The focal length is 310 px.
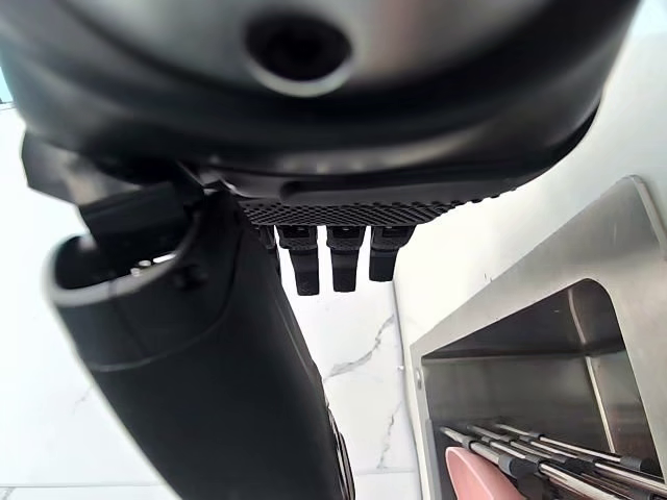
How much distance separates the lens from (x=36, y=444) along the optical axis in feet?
1.61

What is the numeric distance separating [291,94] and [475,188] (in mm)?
41

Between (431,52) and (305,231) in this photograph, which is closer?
(431,52)

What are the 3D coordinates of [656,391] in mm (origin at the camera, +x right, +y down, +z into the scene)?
(78, 31, 75)

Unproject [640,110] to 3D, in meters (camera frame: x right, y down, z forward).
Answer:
(0.115, -0.057, 0.115)

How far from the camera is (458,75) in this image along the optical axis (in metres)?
0.05

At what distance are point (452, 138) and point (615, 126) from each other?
0.417 feet

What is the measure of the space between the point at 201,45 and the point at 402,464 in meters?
0.57

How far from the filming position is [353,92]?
1.85 inches

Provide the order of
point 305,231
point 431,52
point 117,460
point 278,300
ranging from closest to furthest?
point 431,52
point 278,300
point 305,231
point 117,460

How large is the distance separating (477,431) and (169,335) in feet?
0.70

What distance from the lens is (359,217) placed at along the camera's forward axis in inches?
3.87

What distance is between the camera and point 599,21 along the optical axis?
0.04 meters

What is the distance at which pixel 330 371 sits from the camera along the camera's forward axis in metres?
0.54

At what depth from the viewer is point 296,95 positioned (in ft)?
0.15

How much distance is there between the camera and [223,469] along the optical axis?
6.1cm

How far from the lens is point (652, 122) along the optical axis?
11.0 centimetres

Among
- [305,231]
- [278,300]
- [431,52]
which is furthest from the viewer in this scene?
[305,231]

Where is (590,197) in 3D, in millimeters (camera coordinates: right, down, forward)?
(123, -31, 150)

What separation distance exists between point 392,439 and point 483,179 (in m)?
0.53

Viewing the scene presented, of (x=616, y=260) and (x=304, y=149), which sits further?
(x=616, y=260)

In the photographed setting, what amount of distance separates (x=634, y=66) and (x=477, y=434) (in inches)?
8.04
